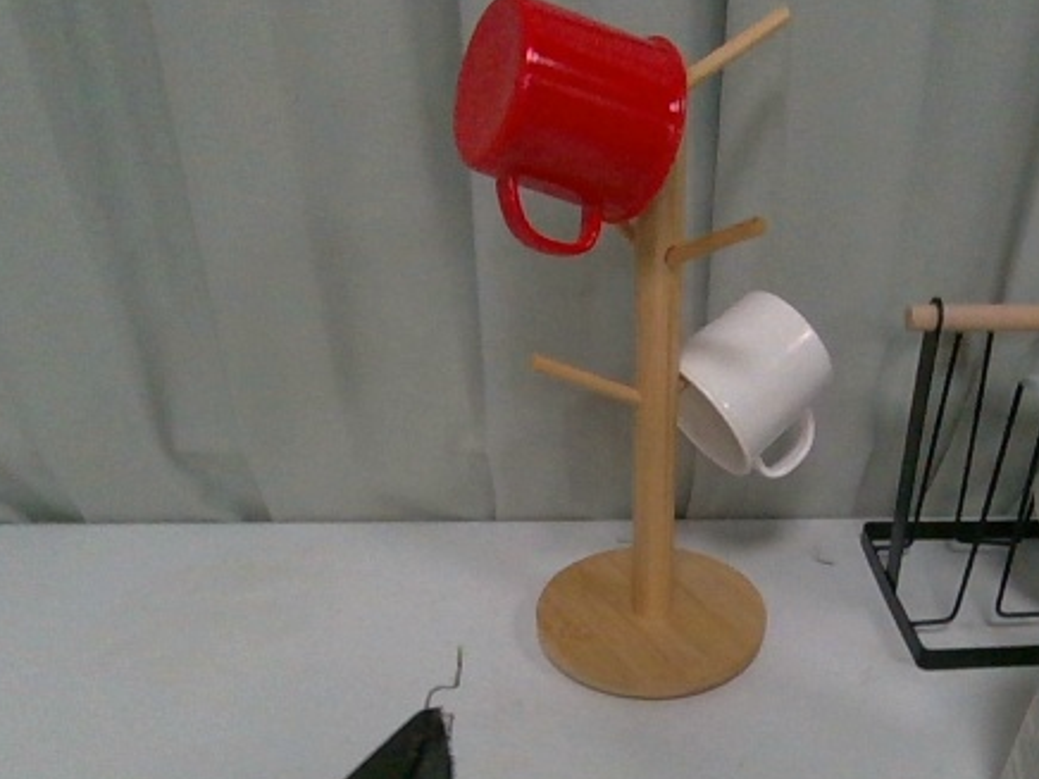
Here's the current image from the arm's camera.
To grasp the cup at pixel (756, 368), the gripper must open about 7.1 cm.
